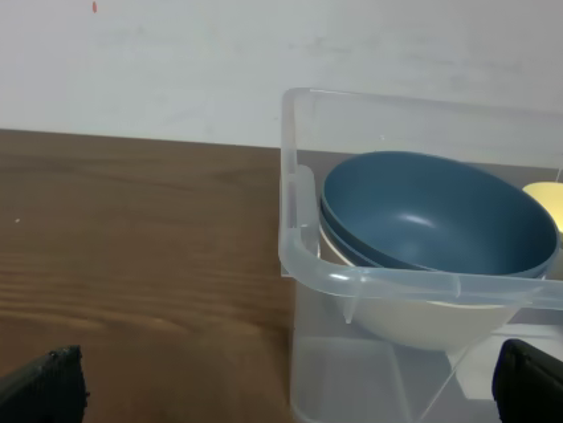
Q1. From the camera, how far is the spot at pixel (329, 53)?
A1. Approximately 55.2 centimetres.

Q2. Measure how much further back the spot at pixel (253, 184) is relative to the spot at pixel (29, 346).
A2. Approximately 22.5 centimetres.

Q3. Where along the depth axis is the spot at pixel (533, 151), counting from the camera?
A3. Approximately 42.5 centimetres.

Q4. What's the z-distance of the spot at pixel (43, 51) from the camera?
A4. Approximately 53.8 centimetres.

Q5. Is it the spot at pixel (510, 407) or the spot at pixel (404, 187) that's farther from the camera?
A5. The spot at pixel (404, 187).

